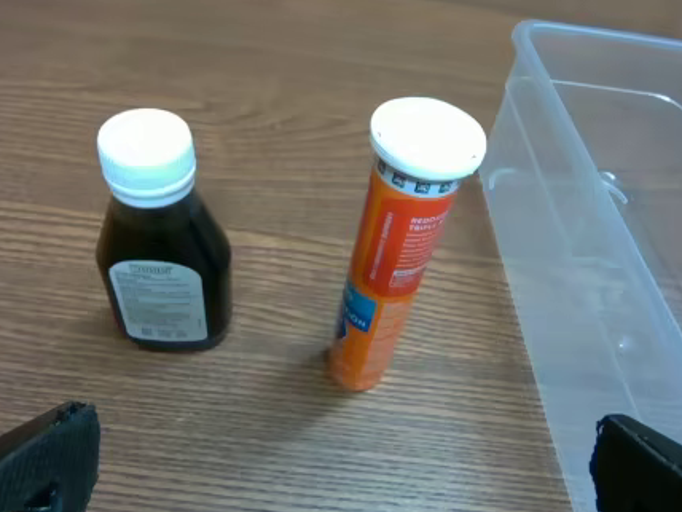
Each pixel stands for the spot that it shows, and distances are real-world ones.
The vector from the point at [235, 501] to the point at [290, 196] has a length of 7 inches.
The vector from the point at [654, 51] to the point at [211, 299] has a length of 12 inches.
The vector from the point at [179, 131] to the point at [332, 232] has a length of 6 inches.
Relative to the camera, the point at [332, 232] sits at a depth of 12 inches.
